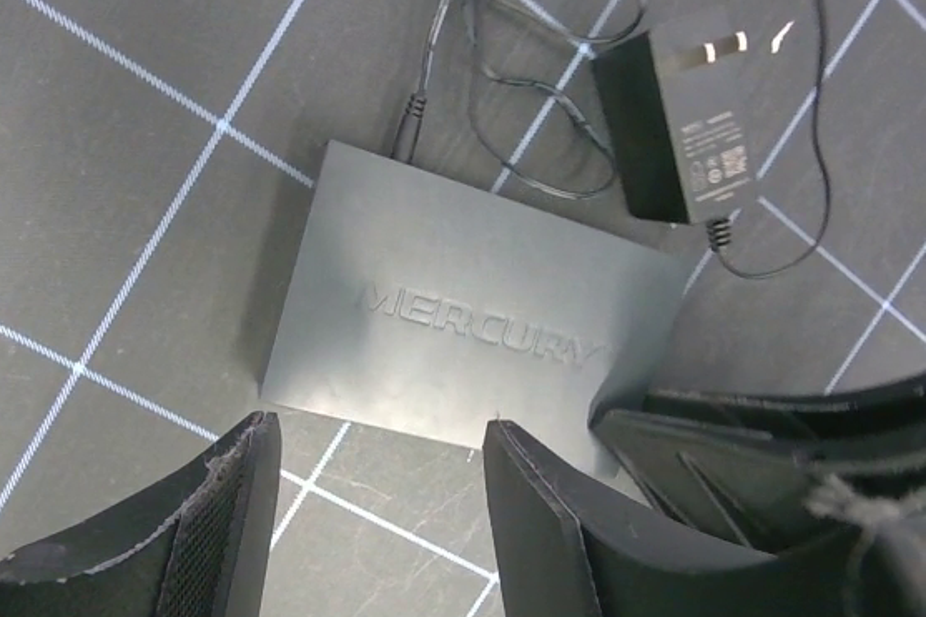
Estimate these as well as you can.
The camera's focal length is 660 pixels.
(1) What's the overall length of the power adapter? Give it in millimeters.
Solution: about 74 mm
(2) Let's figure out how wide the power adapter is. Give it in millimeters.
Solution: about 50 mm
